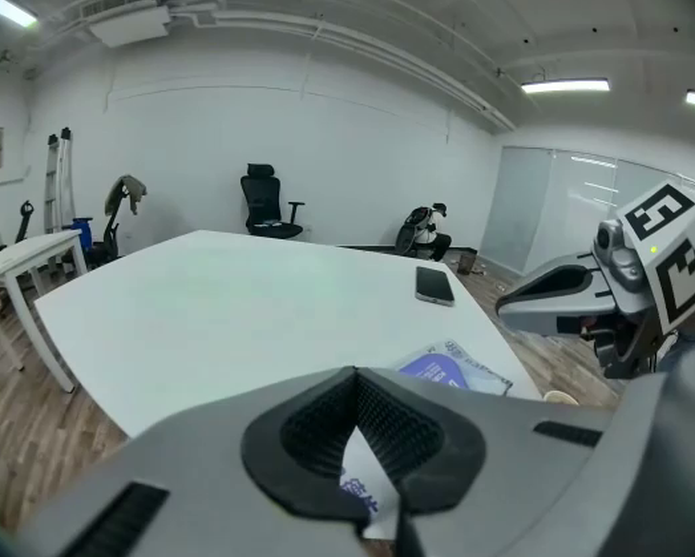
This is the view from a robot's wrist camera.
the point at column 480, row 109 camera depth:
239 centimeters
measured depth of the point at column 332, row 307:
31 centimeters
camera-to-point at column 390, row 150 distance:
260 centimeters
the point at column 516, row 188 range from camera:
298 centimeters
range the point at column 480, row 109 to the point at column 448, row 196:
169 centimeters
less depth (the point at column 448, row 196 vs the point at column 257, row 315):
The point at column 257, row 315
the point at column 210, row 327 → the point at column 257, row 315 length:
6 centimeters
